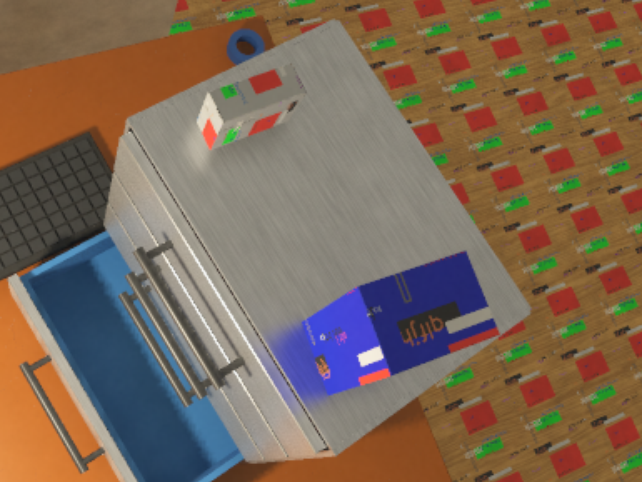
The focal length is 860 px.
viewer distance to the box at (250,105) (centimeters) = 72.2
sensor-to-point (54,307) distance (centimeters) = 108.6
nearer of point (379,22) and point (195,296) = point (195,296)
